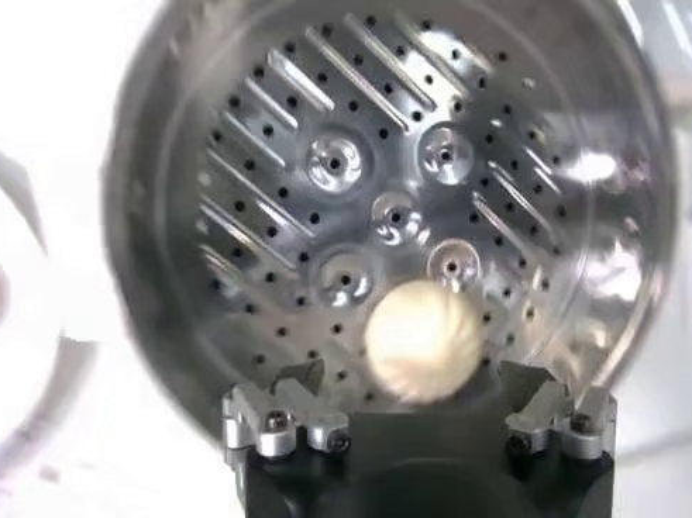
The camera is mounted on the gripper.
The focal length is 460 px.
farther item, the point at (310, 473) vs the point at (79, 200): The point at (79, 200).
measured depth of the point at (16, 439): 44.0 centimeters.
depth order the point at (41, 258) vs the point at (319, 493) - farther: The point at (41, 258).
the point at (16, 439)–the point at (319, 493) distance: 43.1 centimeters.
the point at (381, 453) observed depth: 14.6 centimeters.
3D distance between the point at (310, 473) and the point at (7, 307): 40.1 centimeters.
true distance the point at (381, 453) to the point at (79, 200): 39.3 centimeters.
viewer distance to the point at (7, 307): 42.5 centimeters.
